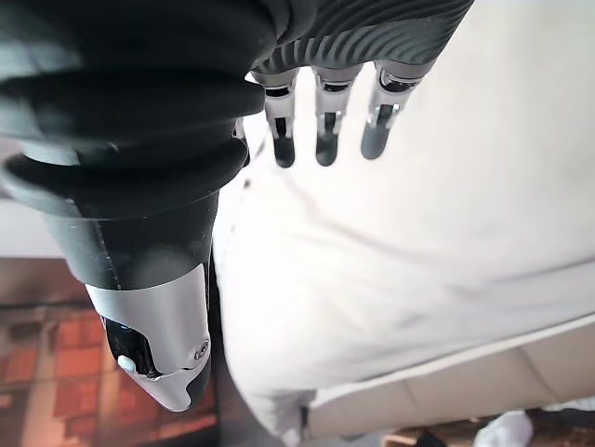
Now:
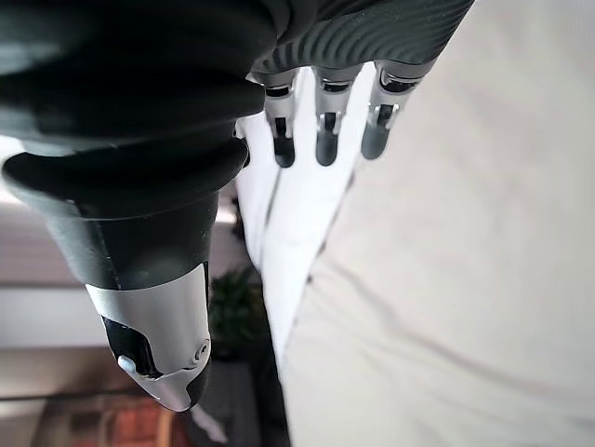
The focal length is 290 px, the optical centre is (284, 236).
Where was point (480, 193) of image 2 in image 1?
hidden
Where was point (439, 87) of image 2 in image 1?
out of view
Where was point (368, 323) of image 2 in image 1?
[300, 220]
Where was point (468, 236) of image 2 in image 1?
hidden
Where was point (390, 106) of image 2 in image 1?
on the gripper
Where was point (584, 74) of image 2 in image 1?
out of view
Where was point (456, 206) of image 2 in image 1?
hidden
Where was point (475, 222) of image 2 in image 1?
hidden
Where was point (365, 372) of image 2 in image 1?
[293, 266]
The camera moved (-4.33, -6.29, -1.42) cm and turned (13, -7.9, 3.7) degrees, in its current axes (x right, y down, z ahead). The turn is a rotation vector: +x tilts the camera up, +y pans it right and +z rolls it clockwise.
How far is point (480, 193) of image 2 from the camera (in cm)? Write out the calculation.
Match in image 1: hidden, so can't triangulate
Estimated depth ≈ 29.9 cm
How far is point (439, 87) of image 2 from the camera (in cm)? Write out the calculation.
Match in image 1: out of view, so can't triangulate
Estimated depth ≈ 34.6 cm
